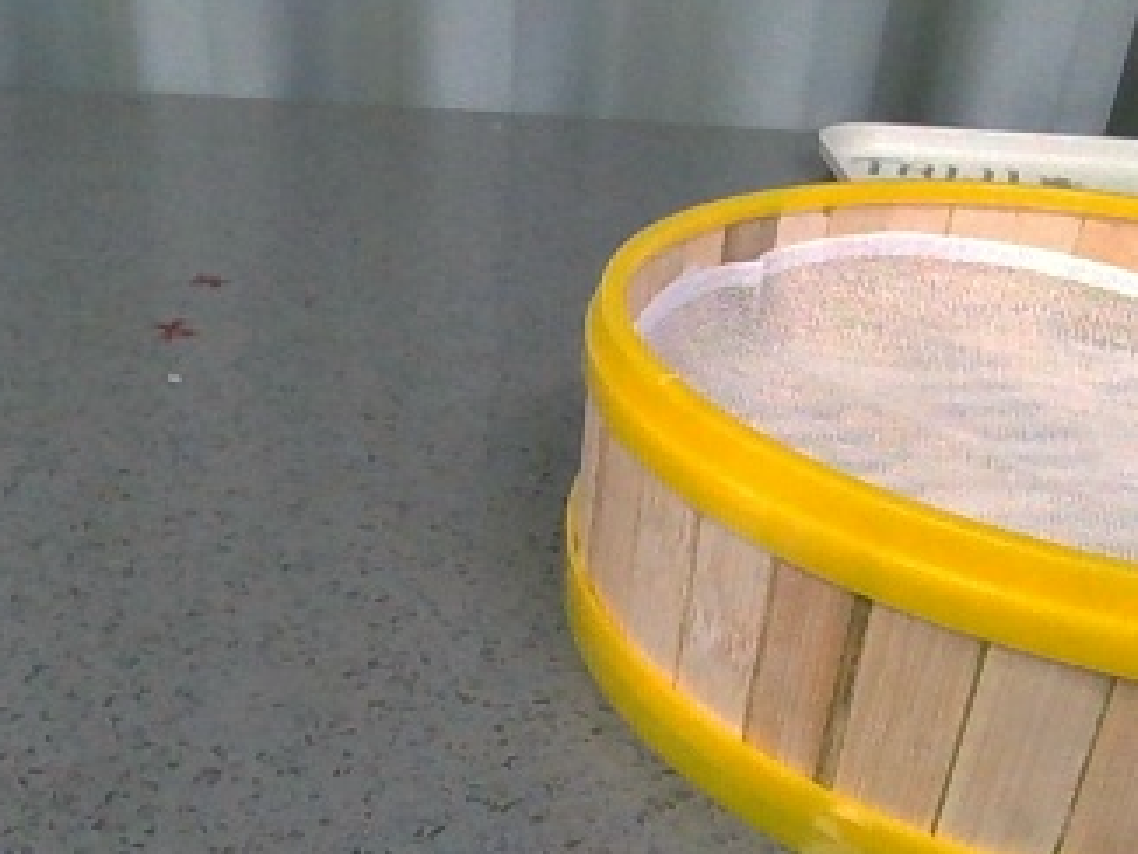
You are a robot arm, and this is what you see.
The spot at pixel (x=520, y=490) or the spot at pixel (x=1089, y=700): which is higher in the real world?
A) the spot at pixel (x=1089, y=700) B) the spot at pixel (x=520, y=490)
A) the spot at pixel (x=1089, y=700)
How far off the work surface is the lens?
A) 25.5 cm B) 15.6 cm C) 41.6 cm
B) 15.6 cm
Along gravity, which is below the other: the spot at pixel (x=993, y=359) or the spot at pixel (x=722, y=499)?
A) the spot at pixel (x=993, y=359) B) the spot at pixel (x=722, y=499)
A) the spot at pixel (x=993, y=359)
